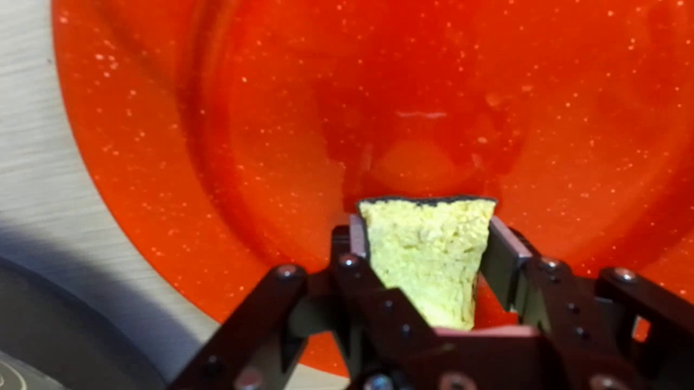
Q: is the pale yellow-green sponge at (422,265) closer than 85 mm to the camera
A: No
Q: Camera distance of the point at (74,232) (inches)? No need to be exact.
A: 8
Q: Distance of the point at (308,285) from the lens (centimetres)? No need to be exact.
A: 12
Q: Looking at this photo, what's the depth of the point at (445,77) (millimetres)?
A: 141
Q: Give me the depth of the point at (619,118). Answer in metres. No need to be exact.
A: 0.15
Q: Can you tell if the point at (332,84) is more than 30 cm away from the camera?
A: No
